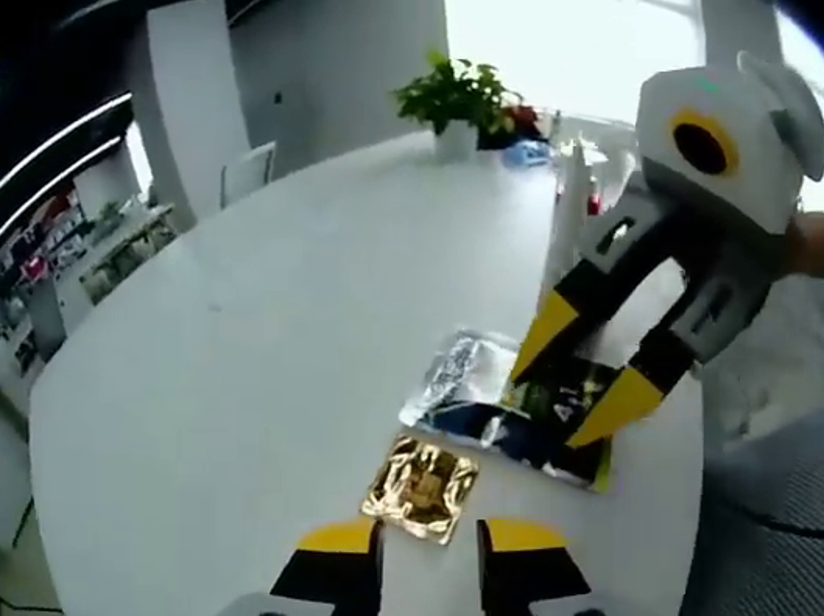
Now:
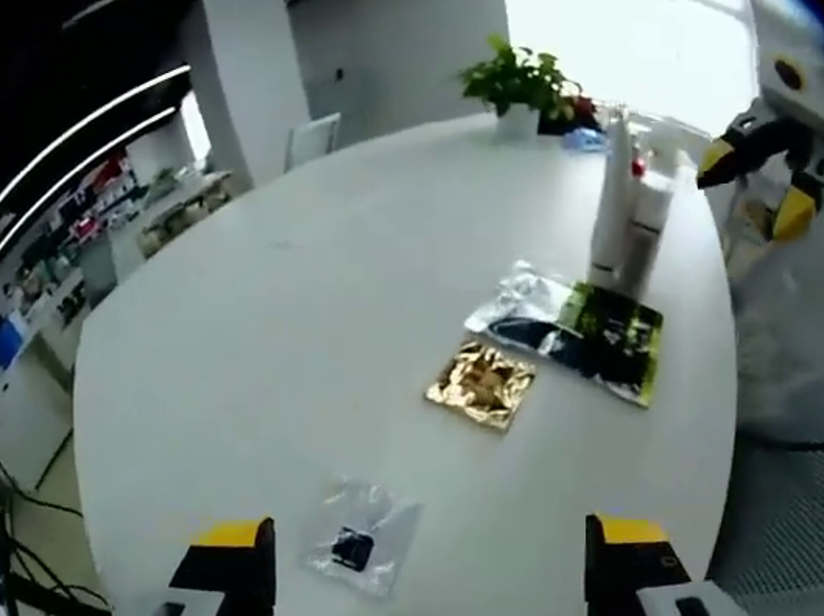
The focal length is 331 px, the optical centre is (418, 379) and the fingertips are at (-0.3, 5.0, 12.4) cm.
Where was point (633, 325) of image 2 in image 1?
[587, 391]
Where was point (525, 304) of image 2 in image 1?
[465, 381]
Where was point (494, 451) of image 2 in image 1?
[436, 571]
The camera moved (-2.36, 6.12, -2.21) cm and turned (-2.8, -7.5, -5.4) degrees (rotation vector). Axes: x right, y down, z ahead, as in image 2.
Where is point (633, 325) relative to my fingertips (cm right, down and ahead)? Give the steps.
Same point in image 1: (587, 391)
Lens distortion: too large to triangulate
Depth by eye ≈ 24.5 cm
Right of the camera ≈ 19.0 cm
Down from the camera ≈ -4.8 cm
From the fingertips = (right, down, depth) − fingertips = (19.0, -4.8, 24.5) − (-0.3, 5.0, 12.4) = (19.3, -9.8, 12.1) cm
Between the fingers? no
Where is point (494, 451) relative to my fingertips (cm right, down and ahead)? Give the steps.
Same point in image 1: (436, 571)
Lens distortion: too large to triangulate
Depth by eye ≈ 20.1 cm
Right of the camera ≈ 4.8 cm
Down from the camera ≈ 4.5 cm
From the fingertips = (right, down, depth) − fingertips = (4.8, 4.5, 20.1) − (-0.3, 5.0, 12.4) = (5.1, -0.5, 7.7) cm
Between the fingers? no
